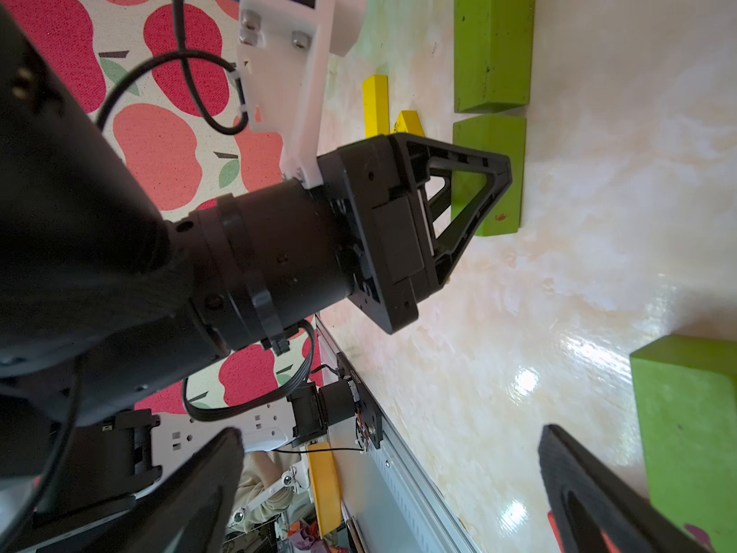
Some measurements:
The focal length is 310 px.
<question>Would you say the green block seen at <494, 24> is left or right of the gripper?</question>
<answer>right</answer>
<question>how far is the green block seen at <494, 24> in front of gripper along the direction its pointing</question>
<answer>approx. 0.124 meters</answer>
